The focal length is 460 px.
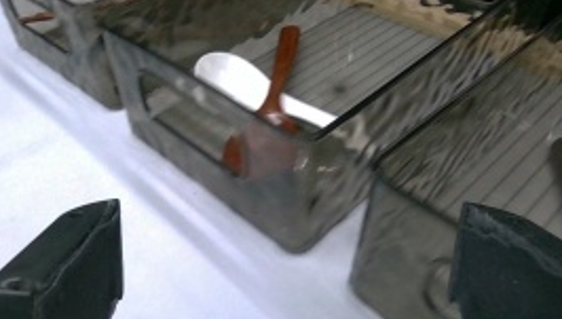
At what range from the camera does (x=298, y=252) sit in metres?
0.227

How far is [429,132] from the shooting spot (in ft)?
0.612

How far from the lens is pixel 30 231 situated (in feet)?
0.773

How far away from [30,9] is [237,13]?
0.153 m

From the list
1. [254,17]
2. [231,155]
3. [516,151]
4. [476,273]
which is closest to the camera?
[476,273]

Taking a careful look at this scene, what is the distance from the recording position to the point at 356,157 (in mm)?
215

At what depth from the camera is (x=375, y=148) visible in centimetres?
22.6

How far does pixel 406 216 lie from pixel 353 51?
0.238 meters

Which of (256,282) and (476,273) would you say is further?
(256,282)

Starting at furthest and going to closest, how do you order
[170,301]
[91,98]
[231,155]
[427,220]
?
1. [91,98]
2. [231,155]
3. [170,301]
4. [427,220]

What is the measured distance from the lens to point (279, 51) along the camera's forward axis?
34.5cm

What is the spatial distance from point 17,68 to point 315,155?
29.6 centimetres

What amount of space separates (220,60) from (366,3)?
16.9 centimetres

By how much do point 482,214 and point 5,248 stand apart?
0.761 ft

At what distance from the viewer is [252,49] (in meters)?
0.370

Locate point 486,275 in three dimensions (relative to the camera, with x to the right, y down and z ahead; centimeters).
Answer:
(3.9, 2.2, 8.9)

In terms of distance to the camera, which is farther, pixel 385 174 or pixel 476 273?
pixel 385 174

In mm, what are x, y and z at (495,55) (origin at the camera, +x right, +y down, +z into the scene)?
(130, -63, 298)

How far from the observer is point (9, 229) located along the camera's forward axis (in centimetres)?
23.7

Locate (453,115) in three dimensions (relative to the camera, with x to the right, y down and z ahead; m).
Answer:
(0.071, -0.018, 0.198)

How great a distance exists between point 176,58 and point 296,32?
0.098 meters

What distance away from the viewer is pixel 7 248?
0.745ft

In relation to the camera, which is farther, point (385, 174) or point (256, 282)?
point (256, 282)
